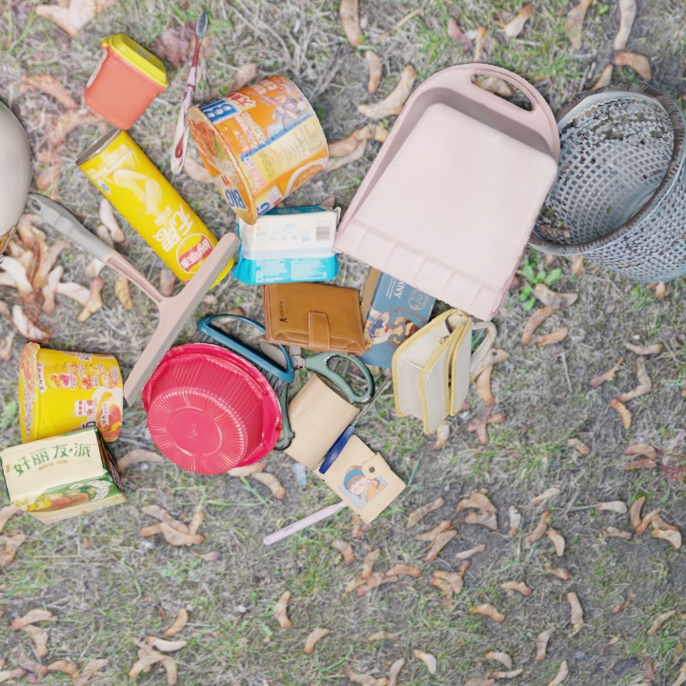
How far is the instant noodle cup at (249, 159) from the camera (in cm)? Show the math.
Edges: (191, 106), (256, 219)
Physical size ≈ 15.0 cm
Size in pixels = √((256 − 191)² + (219 − 106)²) = 130 px
Focal length ≈ 870 px
Depth = focal length × physical size / size in pixels = 870 × 15.0 / 130 = 100.4 cm
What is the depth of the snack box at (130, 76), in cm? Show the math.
Edges: (145, 48), (98, 114)
Physical size ≈ 9.0 cm
Size in pixels = √((145 − 98)² + (114 − 48)²) = 81 px
Depth = focal length × physical size / size in pixels = 870 × 9.0 / 81 = 96.7 cm
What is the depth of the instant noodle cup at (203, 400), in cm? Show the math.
Edges: (143, 407), (280, 407)
Physical size ≈ 17.4 cm
Size in pixels = 280 − 143 = 137 px
Depth = focal length × physical size / size in pixels = 870 × 17.4 / 137 = 110.5 cm
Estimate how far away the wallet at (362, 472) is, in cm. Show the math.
Edges: (337, 455), (387, 506)
Physical size ≈ 10.4 cm
Size in pixels = √((387 − 337)² + (506 − 455)²) = 71 px
Depth = focal length × physical size / size in pixels = 870 × 10.4 / 71 = 127.4 cm
